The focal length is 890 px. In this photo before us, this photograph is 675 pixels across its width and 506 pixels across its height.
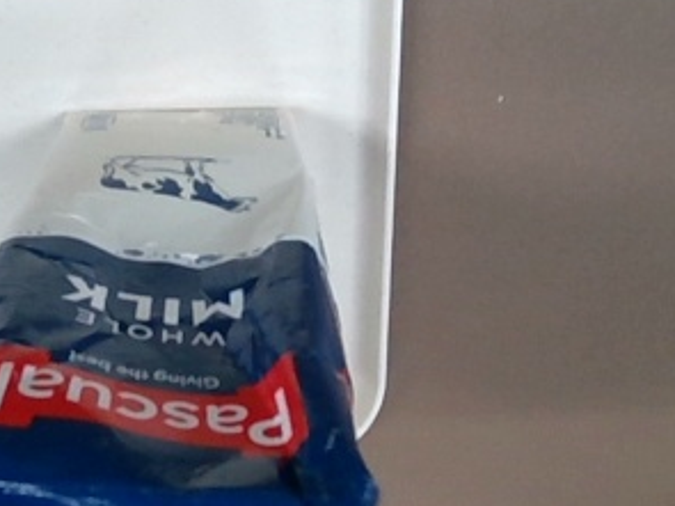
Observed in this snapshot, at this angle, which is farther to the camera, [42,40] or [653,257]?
[653,257]

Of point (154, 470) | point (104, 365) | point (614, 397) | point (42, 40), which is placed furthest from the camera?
point (614, 397)

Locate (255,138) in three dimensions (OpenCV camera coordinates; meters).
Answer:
(-0.024, -0.033, 0.253)

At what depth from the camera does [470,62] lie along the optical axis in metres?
0.30

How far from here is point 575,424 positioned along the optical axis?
1.172 feet

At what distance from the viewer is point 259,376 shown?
141 millimetres

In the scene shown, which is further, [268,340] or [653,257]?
[653,257]

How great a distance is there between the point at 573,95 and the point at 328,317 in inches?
6.82

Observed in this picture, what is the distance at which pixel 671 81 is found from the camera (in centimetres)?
31.3

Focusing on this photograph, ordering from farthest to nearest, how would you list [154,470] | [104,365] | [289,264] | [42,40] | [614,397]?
[614,397] > [42,40] > [289,264] > [104,365] > [154,470]

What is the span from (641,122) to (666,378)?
0.10m

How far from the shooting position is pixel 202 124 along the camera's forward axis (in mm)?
264

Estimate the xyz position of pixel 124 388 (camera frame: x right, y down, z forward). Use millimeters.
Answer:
(-33, 21, 132)

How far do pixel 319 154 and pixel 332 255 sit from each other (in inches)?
1.44

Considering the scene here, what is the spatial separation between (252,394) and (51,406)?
0.101 ft

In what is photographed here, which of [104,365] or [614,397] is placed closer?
[104,365]

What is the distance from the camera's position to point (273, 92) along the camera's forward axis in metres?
0.29

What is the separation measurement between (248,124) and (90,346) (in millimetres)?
136

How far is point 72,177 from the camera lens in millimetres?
211

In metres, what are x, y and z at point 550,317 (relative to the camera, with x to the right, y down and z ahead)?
(0.076, 0.024, 0.339)

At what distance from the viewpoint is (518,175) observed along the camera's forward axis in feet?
1.04

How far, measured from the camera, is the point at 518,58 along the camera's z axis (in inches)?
11.90

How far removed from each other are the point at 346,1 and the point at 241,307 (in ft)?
0.49
